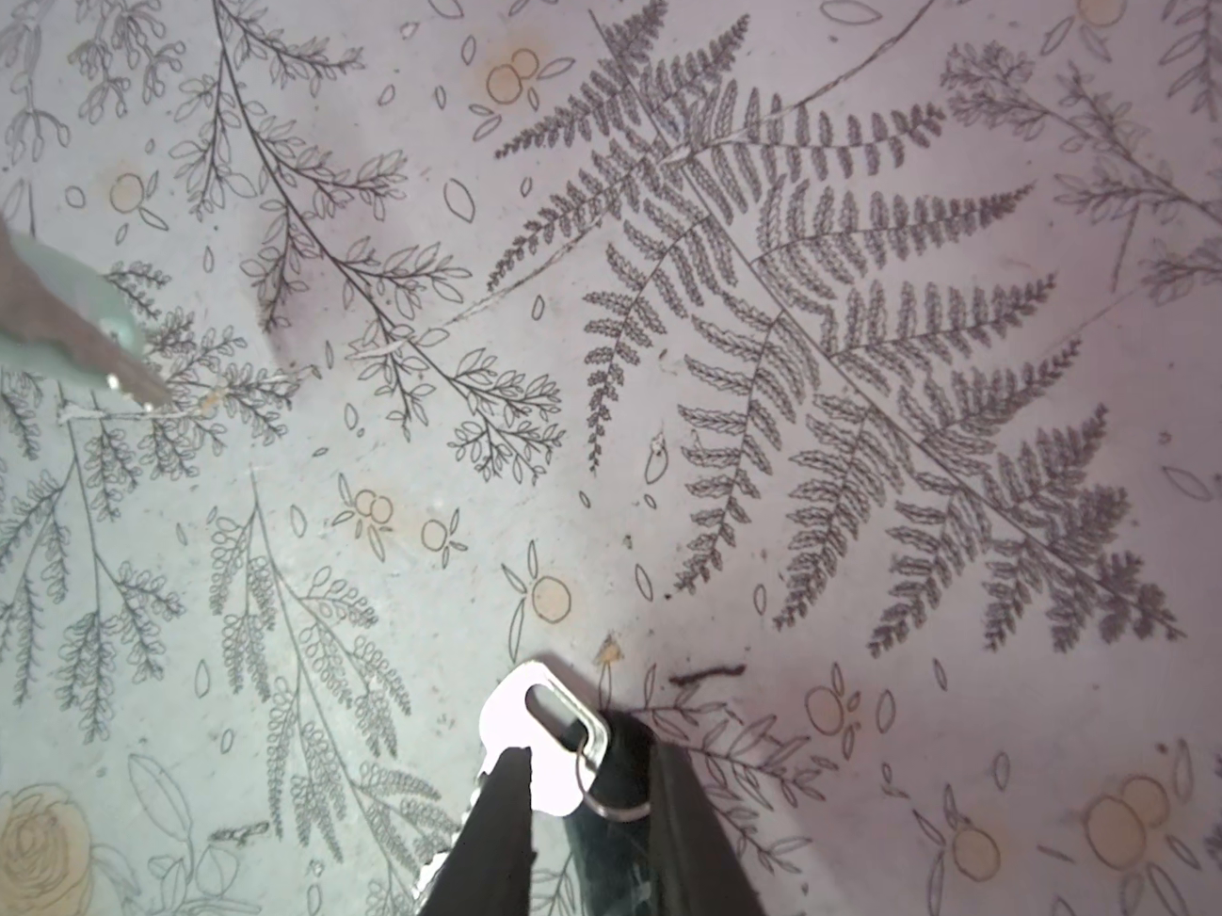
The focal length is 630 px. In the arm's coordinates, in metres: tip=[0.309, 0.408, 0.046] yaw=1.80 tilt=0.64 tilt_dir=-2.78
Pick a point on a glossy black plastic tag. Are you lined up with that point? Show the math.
Glossy black plastic tag: at (606, 874)
Going straight down, the gripper lands at: (598, 728)
Error right in the image ≈ 0.002 m
Error up in the image ≈ -0.024 m
Image right, in the arm's axes = (cos(yaw), sin(yaw)) = (cos(1.80), sin(1.80)) = (-0.227, 0.974)
Image up, in the arm's axes = (-sin(yaw), cos(yaw)) = (-0.974, -0.227)
Move = error right × image right + error up × image up = 0.002 × (-0.227, 0.974) + (-0.024) × (-0.974, -0.227) = (0.023, 0.007) m
Target = tip + move = (0.309, 0.408) + (0.023, 0.007) = (0.332, 0.415) m
Distance to move = √(0.023² + 0.007²) = 0.024 m
Lined up (within 0.02 m)? 0.024 ≥ 0.02, so no
